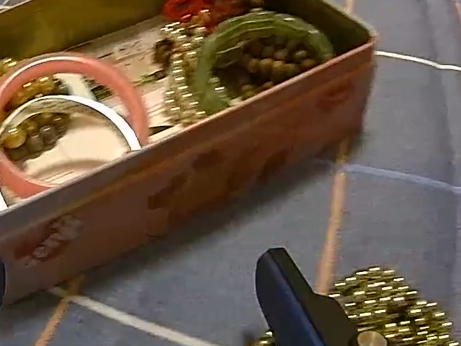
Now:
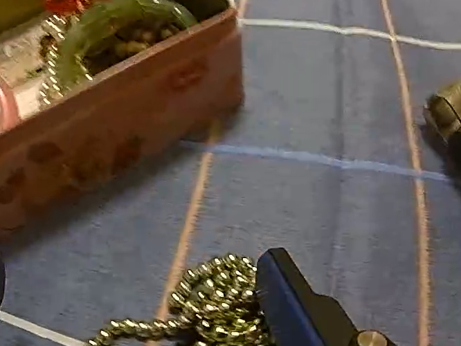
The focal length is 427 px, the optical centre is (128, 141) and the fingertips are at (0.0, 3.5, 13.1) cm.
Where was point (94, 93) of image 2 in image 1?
[257, 106]
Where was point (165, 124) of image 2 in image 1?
[308, 142]
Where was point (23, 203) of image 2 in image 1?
[172, 210]
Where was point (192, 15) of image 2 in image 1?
[325, 37]
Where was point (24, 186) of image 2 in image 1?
[178, 193]
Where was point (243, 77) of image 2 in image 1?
[368, 101]
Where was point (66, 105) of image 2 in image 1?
[231, 115]
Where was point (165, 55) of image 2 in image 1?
[323, 75]
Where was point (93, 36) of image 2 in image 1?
[222, 48]
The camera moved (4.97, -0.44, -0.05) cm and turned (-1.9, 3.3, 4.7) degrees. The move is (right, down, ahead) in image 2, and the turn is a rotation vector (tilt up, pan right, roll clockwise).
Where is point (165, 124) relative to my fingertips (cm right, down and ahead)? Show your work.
In image 1: (308, 142)
Lens distortion: too large to triangulate
Estimated depth ≈ 17.3 cm
Right of the camera = (x − centre x) × depth ÷ focal length = (165 − 128) × 17.3 ÷ 427 = 1.5 cm
Down from the camera = (y − centre y) × depth ÷ focal length = (124 − 141) × 17.3 ÷ 427 = -0.7 cm
Offset = (right, down, depth) − fingertips = (1.5, -0.7, 17.3) − (0.0, 3.5, 13.1) = (1.5, -4.2, 4.2) cm
Between the fingers? no
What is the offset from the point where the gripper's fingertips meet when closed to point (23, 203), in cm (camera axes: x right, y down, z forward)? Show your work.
In image 1: (172, 210)
Lens distortion: small
With the camera's turn undone = (172, 210) rotated by (1.9, -3.3, -4.7) degrees = (152, 192)
Parallax in x = 152 − 23 = 129 px
Pixels from centre = 152 − 128 = 24 px
Depth = (focal length × move right − pixels from centre × move ahead) ÷ parallax = (427 × 4.97 − 24 × (-0.05)) ÷ 129 = (2122.19 − (-1.2)) ÷ 129 = 2123.39 ÷ 129 = 16.5 cm
Right of the camera = (x − centre x) × depth ÷ focal length = (23 − 128) × 16.5 ÷ 427 = -4.1 cm
Down from the camera = (y − centre y) × depth ÷ focal length = (203 − 141) × 16.5 ÷ 427 = 2.4 cm
Offset = (right, down, depth) − fingertips = (-4.1, 2.4, 16.5) − (0.0, 3.5, 13.1) = (-4.1, -1.1, 3.4) cm
Between the fingers? no
